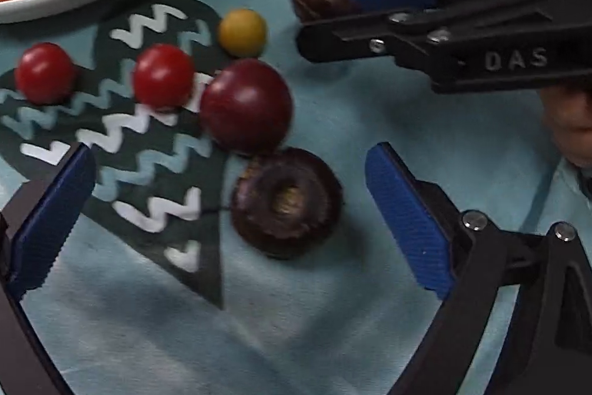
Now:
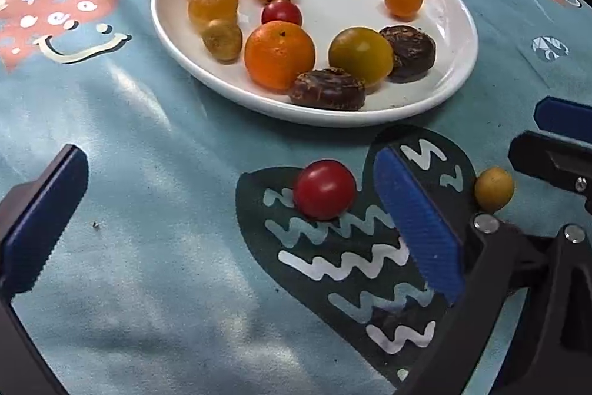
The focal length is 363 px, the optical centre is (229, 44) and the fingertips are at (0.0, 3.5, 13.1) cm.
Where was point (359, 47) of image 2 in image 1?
out of view
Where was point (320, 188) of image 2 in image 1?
[33, 70]
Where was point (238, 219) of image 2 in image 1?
out of view
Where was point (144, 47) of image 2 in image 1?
out of view
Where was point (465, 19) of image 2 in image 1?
out of view
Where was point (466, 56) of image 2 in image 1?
out of view
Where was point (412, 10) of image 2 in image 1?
out of view
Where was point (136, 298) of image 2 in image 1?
out of view
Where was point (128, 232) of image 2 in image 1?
out of view
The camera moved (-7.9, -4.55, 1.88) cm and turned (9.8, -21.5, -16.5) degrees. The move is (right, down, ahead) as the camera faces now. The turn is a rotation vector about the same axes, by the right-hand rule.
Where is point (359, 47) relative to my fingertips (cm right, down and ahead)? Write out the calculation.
Same point in image 1: out of view, so can't triangulate
Estimated depth ≈ 20.8 cm
Right of the camera ≈ 7.8 cm
Down from the camera ≈ 0.2 cm
From the fingertips = (right, down, depth) − fingertips = (7.8, 0.2, 20.8) − (0.0, 3.5, 13.1) = (7.8, -3.3, 7.7) cm
Is that point where the fingertips would close? no
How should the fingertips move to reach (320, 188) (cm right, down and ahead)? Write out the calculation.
Same point in image 1: (33, 70)
Lens distortion: too large to triangulate
Estimated depth ≈ 15.6 cm
Right of the camera ≈ 4.2 cm
Down from the camera ≈ 6.7 cm
From the fingertips = (right, down, depth) − fingertips = (4.2, 6.7, 15.6) − (0.0, 3.5, 13.1) = (4.2, 3.2, 2.5) cm
Is that point where the fingertips would close? no
